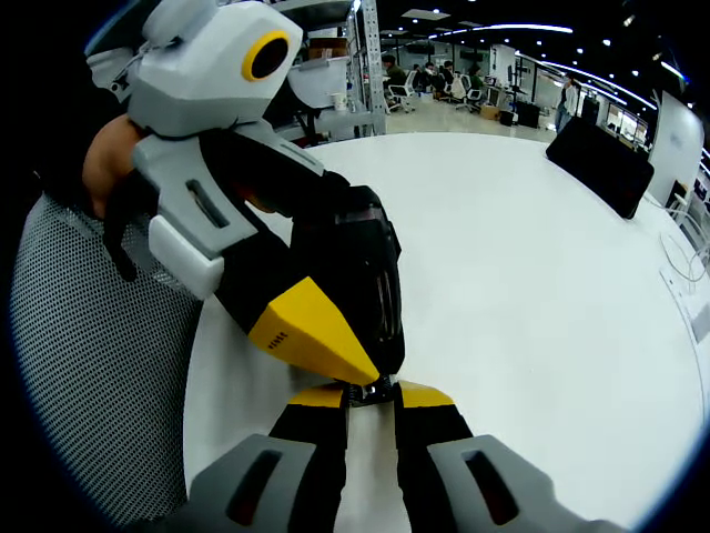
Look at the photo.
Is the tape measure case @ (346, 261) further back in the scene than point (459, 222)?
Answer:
No.
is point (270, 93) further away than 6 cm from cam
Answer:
Yes.
